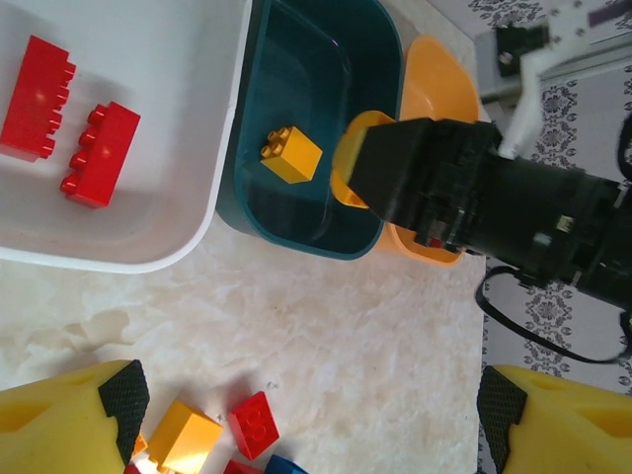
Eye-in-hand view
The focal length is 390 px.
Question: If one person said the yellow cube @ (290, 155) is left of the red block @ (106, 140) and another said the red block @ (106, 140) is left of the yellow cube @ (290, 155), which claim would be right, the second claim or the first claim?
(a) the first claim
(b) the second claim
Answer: b

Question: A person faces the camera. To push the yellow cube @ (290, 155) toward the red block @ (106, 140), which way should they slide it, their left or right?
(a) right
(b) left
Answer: a

